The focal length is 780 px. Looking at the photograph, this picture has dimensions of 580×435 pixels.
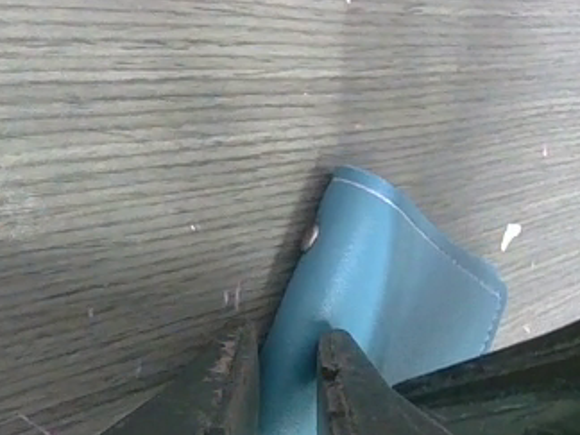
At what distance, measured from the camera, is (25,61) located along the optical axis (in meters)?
0.11

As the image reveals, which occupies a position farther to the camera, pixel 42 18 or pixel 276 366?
pixel 276 366

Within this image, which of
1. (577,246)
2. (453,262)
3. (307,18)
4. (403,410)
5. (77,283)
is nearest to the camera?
(403,410)

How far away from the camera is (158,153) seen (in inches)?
5.08

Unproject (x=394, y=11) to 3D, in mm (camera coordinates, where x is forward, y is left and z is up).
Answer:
(166, -22, 44)

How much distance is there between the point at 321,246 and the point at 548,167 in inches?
4.16

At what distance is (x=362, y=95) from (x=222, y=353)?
6.7 cm

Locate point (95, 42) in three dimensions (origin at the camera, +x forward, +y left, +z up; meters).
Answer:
(0.117, 0.029, 0.026)

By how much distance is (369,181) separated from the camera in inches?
6.22

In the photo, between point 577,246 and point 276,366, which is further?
point 577,246

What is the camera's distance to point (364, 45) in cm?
16.1

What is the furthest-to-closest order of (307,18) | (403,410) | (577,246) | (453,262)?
(577,246), (453,262), (307,18), (403,410)

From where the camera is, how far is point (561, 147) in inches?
9.24

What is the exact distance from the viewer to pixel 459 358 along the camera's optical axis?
19.1 cm

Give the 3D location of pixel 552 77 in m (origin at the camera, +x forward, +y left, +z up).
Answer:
(0.221, -0.075, 0.040)

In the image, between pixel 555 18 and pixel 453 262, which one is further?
pixel 555 18

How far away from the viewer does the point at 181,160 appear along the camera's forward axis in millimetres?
133

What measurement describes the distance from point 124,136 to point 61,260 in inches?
0.86

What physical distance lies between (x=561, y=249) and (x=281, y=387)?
5.30 inches

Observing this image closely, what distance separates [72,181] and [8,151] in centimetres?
1.1

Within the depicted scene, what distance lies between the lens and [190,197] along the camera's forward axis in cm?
13.6

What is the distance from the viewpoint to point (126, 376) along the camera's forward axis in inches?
5.24
